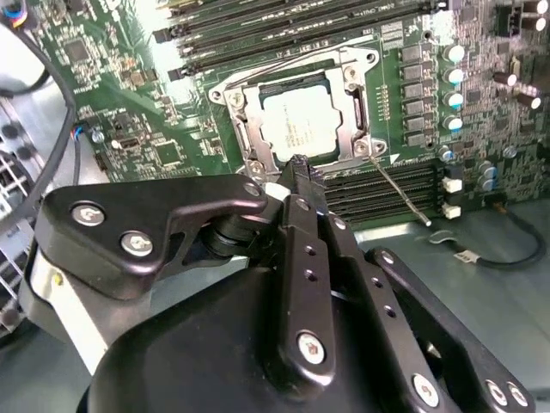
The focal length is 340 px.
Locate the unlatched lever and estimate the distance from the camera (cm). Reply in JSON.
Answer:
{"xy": [397, 187], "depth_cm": 23.2}

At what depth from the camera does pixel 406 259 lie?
225mm

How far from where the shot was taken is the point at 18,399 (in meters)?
0.20

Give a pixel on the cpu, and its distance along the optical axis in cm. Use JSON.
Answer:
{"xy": [301, 126], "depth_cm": 21.0}

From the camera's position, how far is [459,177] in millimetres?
214

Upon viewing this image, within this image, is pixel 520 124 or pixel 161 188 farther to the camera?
pixel 520 124

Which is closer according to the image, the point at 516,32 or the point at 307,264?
the point at 307,264

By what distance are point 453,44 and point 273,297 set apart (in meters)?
0.19

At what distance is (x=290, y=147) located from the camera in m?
0.22

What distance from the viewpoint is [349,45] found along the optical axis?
0.19 metres

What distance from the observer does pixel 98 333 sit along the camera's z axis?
0.208 ft

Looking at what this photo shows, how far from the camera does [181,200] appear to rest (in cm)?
9.0

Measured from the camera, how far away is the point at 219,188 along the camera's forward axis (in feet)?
0.34

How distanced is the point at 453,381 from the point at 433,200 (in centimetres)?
17.4

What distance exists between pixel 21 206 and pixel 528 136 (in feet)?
0.99

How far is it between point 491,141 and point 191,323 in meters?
0.23

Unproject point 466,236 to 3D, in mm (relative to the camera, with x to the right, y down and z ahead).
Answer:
(129, 21, 226)

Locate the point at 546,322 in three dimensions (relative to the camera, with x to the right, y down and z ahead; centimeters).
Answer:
(13.3, 5.7, 16.4)

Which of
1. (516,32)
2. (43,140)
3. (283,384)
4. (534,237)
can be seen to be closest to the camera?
(283,384)
